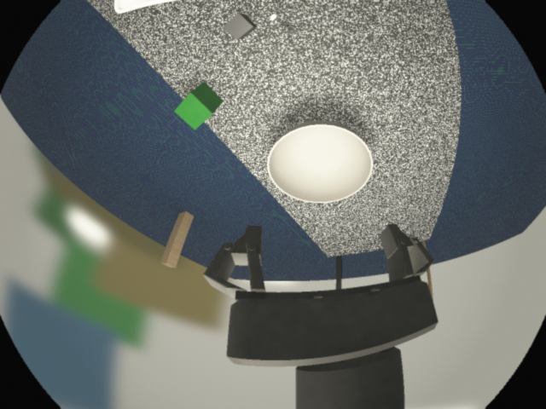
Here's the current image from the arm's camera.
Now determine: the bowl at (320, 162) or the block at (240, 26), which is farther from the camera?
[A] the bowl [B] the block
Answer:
A
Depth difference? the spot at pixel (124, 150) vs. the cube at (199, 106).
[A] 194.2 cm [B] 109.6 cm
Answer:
B
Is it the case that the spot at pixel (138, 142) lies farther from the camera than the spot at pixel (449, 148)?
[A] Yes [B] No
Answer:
A
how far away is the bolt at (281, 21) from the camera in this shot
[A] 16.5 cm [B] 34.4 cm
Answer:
A
